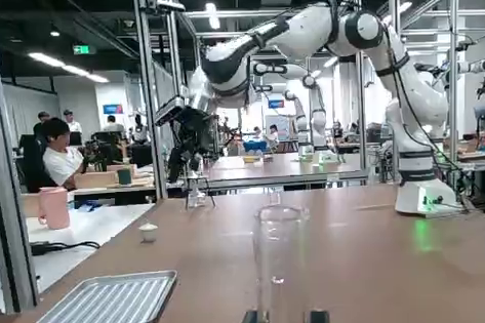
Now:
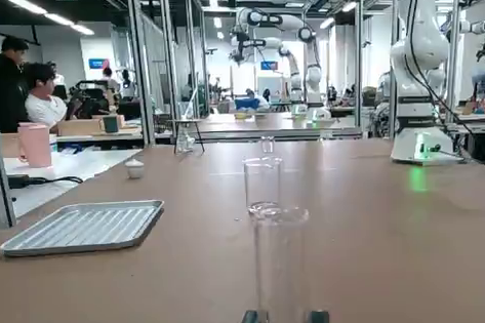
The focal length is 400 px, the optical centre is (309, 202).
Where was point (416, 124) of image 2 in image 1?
[418, 178]
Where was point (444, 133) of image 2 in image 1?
[446, 185]
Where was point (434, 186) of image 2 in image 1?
[438, 242]
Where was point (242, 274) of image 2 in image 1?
out of view
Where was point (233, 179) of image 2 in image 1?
[243, 241]
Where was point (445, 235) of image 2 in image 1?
[447, 306]
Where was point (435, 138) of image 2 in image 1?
[437, 190]
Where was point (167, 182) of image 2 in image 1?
[180, 245]
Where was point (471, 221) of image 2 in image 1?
[472, 289]
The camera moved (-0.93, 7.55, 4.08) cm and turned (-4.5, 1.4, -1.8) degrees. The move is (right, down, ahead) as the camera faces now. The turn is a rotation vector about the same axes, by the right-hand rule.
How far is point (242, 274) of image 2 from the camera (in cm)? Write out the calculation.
Same point in image 1: out of view, so can't triangulate
Estimated depth ≈ 50.8 cm
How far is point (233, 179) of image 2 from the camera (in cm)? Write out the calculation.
Same point in image 1: (243, 241)
Lens distortion: small
Corrected for the turn = (243, 241) rotated by (4.5, -1.4, 1.8) degrees = (233, 207)
Shift in y = 207 − 179 = 28 px
Pixels from centre = 207 − 202 = 5 px
Depth = (focal length × move down − pixels from centre × move ahead) / shift = (400 × 7.55 − 5 × 4.08) / 28 = (3020 − 20.4) / 28 = 2999.6 / 28 = 107.1 cm
